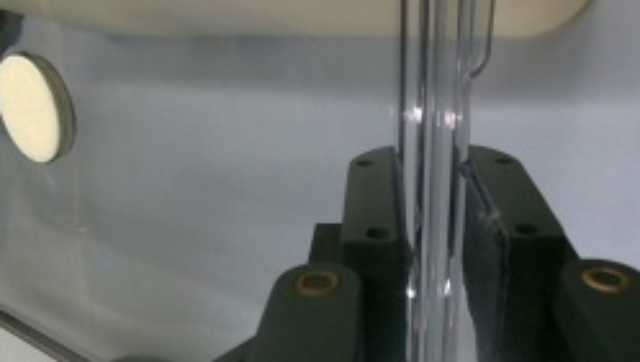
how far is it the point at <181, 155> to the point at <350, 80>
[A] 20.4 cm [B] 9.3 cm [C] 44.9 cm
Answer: B
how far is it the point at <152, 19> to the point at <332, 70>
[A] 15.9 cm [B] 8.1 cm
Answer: B
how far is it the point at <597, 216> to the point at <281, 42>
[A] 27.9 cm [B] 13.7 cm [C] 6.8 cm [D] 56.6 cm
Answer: B
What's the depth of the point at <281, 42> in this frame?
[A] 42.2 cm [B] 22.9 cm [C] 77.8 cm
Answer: B
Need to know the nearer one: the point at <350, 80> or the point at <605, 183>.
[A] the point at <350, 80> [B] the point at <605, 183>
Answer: B
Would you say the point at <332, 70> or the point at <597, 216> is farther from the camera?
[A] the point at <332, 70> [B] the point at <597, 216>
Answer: A
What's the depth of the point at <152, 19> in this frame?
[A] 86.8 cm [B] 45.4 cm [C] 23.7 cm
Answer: C
